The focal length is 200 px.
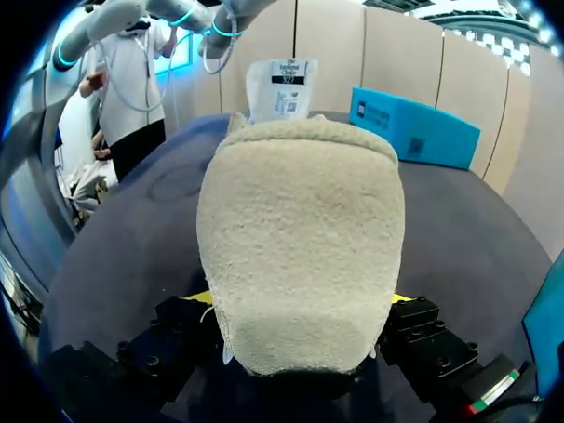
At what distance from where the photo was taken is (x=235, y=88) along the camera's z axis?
1.53 m

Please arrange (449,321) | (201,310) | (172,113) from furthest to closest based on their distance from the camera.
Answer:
1. (172,113)
2. (449,321)
3. (201,310)

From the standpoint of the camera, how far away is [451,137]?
326 mm

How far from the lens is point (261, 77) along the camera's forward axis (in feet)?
0.44

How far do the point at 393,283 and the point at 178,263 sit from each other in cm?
18.9

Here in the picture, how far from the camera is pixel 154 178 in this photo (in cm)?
32.5

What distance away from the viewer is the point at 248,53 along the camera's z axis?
1.28 meters

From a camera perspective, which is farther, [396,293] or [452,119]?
[452,119]

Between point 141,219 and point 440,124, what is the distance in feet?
2.00

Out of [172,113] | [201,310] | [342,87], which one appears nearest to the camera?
[201,310]

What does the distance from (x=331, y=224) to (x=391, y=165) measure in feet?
0.08

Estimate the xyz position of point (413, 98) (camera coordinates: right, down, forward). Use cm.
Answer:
(123.1, -111.6, 133.3)

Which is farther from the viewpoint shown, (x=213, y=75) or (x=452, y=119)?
(x=213, y=75)

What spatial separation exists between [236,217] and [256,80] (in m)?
0.14

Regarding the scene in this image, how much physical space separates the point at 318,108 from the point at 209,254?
1.77m

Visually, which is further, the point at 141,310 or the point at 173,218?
the point at 173,218

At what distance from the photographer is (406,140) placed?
34.9cm

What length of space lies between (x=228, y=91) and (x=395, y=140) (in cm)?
171.2

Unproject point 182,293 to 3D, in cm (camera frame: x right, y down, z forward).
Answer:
(-9.0, 7.1, 14.8)

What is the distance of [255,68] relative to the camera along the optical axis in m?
0.13

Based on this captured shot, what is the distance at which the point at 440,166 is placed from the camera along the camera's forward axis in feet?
1.23

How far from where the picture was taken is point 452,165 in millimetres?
378

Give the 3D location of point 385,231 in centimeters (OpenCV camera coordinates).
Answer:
(2.8, 0.5, 4.7)
